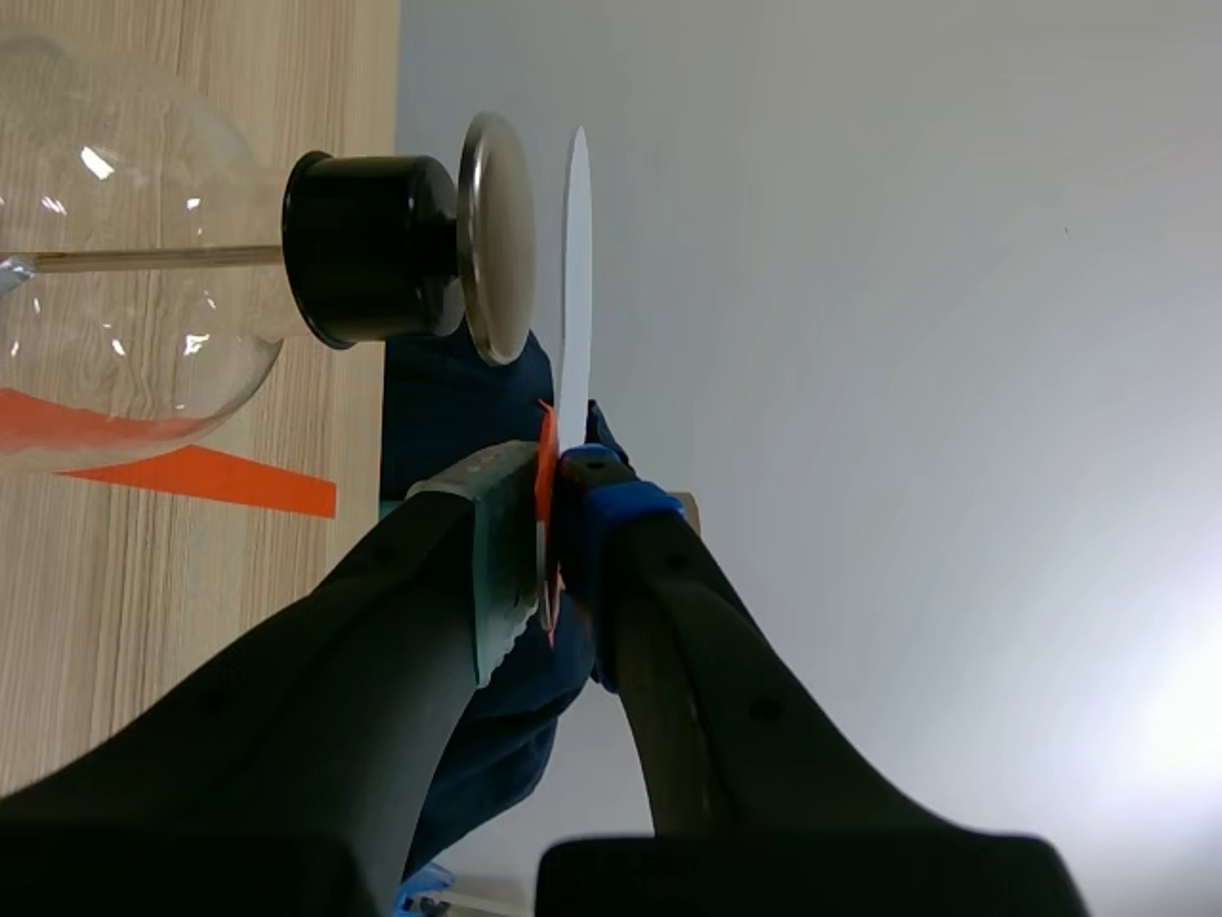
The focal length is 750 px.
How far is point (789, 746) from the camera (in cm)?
6.3
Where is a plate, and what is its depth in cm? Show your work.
Position in the image: (495, 237)
Endpoints: (495, 113), (495, 363)
Span in pixels = 363 − 113 = 250 px
Actual span ≈ 4.6 cm
Distance from the camera = focal length × actual span ÷ span in pixels = 750 × 4.6 ÷ 250 = 13.8 cm
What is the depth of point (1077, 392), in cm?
103.0
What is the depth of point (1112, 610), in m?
1.239
